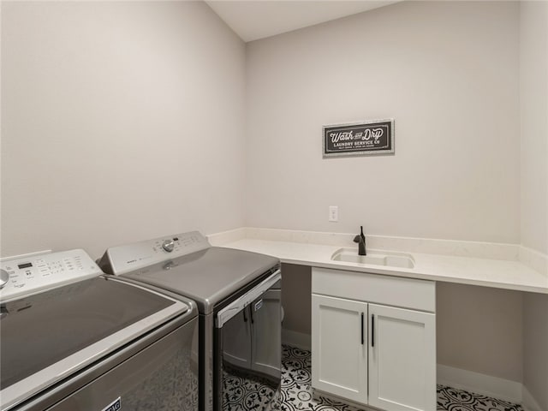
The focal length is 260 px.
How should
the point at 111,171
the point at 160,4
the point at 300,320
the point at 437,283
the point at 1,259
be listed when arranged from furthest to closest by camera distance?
the point at 300,320 > the point at 437,283 > the point at 160,4 > the point at 111,171 > the point at 1,259

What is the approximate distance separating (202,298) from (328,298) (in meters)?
0.92

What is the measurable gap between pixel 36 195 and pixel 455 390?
2613 millimetres

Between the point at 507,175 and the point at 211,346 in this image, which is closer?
the point at 211,346

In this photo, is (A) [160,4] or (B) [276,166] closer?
(A) [160,4]

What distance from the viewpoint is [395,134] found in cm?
194

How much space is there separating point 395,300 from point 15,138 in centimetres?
186

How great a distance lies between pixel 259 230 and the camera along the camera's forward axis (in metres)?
2.42

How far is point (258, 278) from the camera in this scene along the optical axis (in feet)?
4.19

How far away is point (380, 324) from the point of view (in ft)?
4.88

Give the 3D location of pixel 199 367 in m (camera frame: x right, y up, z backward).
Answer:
(-0.26, -0.58, -0.94)

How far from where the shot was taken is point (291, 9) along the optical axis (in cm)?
199

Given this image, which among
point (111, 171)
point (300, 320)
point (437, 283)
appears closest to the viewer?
point (111, 171)

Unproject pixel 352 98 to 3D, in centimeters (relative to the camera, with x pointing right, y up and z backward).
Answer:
(61, 84, -207)

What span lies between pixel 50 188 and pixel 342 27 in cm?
222

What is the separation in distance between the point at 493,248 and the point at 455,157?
25.2 inches

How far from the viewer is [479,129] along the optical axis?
1731mm

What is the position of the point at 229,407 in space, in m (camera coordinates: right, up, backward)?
(-0.18, -0.81, -1.06)

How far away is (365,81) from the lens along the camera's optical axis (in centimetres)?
202

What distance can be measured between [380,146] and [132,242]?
1.78 meters

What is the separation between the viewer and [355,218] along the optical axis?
2076 millimetres

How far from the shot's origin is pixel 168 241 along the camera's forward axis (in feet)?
4.87

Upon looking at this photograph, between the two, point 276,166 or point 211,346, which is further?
point 276,166
